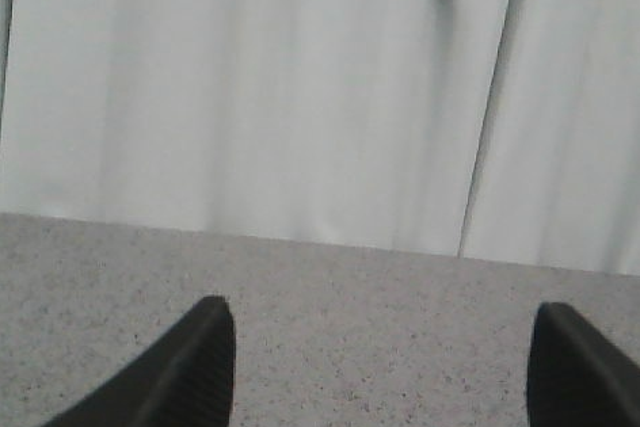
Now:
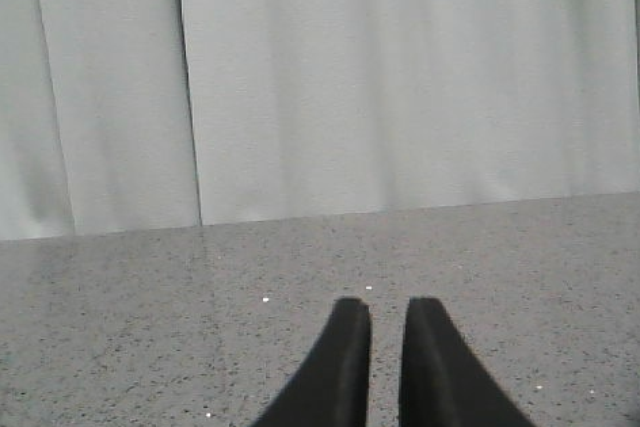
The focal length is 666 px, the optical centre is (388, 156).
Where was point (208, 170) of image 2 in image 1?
[11, 154]
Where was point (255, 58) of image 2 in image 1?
[93, 49]
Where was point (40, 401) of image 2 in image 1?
out of view
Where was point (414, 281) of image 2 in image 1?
hidden
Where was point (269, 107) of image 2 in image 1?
[98, 103]
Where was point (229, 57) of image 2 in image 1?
[62, 40]
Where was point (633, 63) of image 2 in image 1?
[477, 139]
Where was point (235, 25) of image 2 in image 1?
[76, 7]
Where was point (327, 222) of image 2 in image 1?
[139, 236]
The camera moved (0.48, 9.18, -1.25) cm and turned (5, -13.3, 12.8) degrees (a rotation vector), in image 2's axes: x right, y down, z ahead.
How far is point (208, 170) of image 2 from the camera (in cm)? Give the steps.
Same point in image 1: (11, 154)
Lens distortion: small
Without the rotation = (11, 154) rotated by (-5, 13.3, -12.8) degrees = (205, 270)
Shift in y = 270 - 170 = 100 px
Pixels from centre = 270 - 156 = 114 px
Depth = (focal length · move down - pixels from centre · move ahead) / shift = (666 · 9.18 - 114 · (-1.25)) / 100 = (6113.88 - (-142.5)) / 100 = 6256.38 / 100 = 62.6 cm
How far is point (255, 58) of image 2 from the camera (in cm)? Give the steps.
Same point in image 1: (93, 49)
Lens distortion: small
Without the rotation = (93, 49) rotated by (-5, 13.3, -12.8) degrees = (255, 159)
Shift in y = 159 - 58 = 101 px
Pixels from centre = 159 - 156 = 3 px
Depth = (focal length · move down - pixels from centre · move ahead) / shift = (666 · 9.18 - 3 · (-1.25)) / 101 = (6113.88 - (-3.75)) / 101 = 6117.63 / 101 = 60.6 cm
